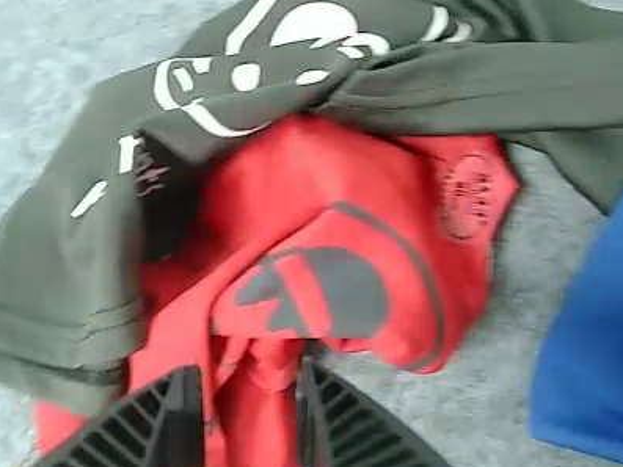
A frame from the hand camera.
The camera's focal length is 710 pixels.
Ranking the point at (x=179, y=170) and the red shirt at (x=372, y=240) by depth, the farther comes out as the point at (x=179, y=170).
